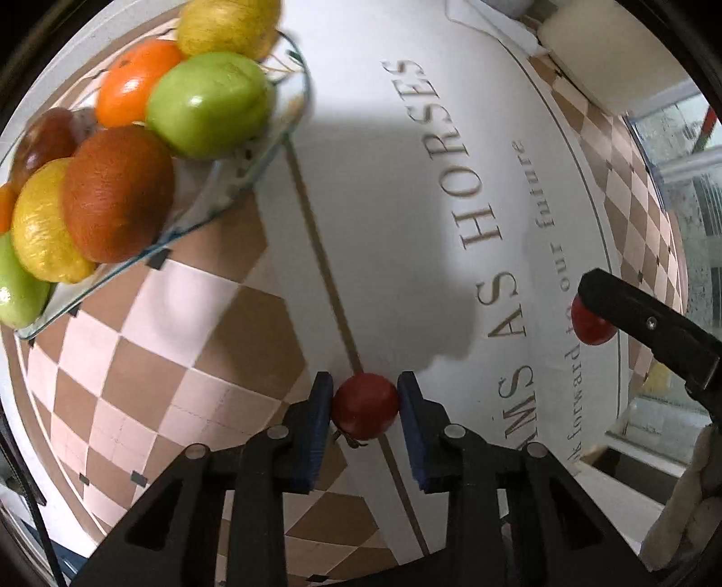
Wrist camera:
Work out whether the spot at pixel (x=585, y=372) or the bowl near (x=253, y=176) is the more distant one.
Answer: The spot at pixel (x=585, y=372)
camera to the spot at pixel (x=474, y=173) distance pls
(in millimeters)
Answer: 141 millimeters
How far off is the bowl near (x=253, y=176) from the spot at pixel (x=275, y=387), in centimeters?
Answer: 9.6 centimeters
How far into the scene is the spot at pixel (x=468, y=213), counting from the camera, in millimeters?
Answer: 140 millimeters
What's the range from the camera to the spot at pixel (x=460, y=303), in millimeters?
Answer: 140 millimeters
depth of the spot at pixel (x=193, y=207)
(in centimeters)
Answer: 10.2 centimeters
